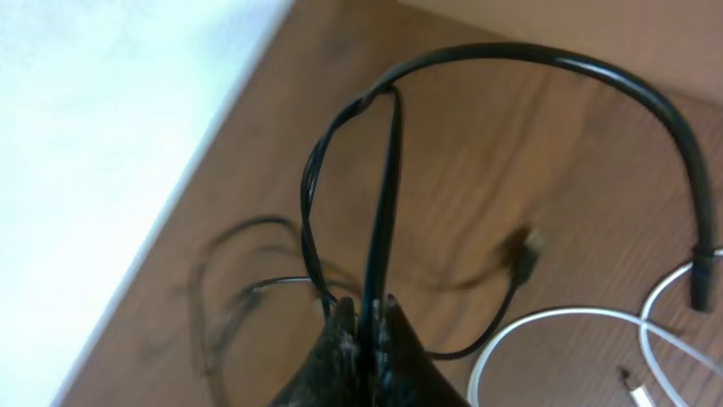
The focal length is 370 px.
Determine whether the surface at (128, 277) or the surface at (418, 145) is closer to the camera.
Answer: the surface at (418, 145)
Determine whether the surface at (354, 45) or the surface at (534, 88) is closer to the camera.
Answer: the surface at (534, 88)
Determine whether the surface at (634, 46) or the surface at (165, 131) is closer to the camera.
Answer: the surface at (634, 46)
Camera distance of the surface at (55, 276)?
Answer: approx. 367 millimetres
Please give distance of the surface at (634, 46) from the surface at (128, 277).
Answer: approx. 543 millimetres
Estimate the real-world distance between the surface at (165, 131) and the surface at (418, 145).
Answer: approx. 261 millimetres
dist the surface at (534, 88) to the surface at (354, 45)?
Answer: approx. 181 millimetres
